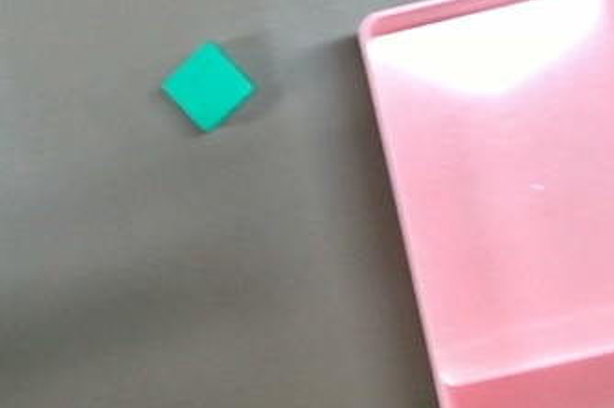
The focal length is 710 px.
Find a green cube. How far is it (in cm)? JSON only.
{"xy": [210, 89], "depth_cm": 52.3}
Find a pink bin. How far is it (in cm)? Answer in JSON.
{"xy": [565, 113], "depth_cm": 56.6}
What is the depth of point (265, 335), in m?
0.60
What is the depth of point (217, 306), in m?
0.60
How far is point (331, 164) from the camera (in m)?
0.58
